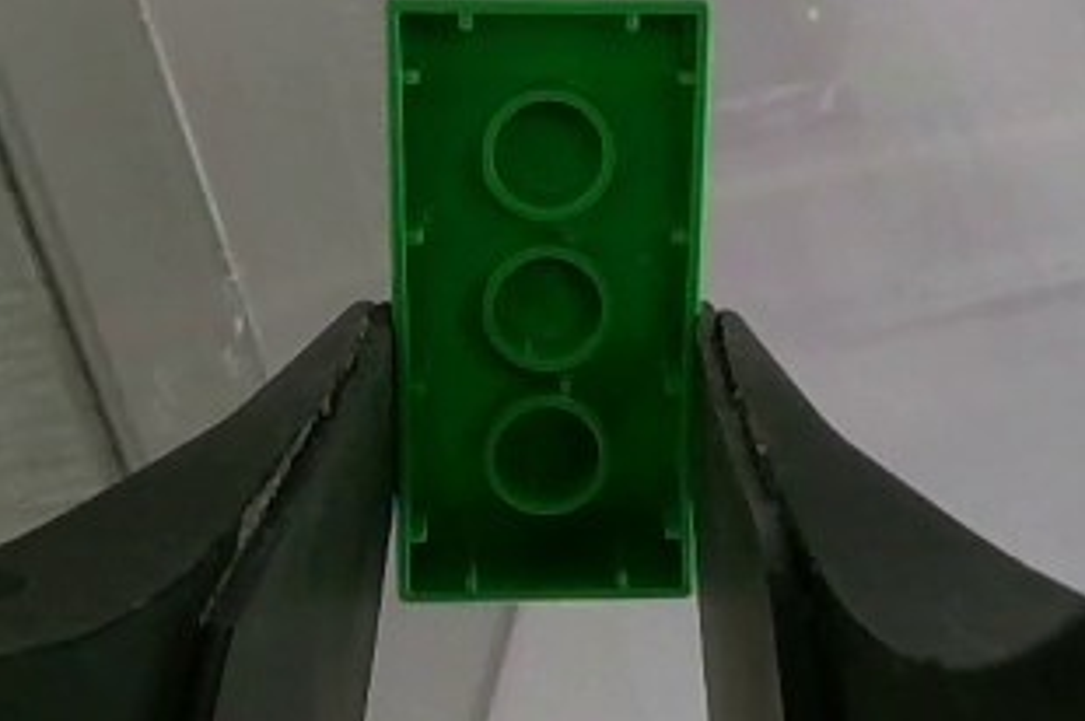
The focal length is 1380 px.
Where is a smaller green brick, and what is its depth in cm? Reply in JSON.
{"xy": [544, 113], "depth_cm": 13.9}
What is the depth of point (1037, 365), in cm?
32.6
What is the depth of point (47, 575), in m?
0.077
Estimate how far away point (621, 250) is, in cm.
14.3
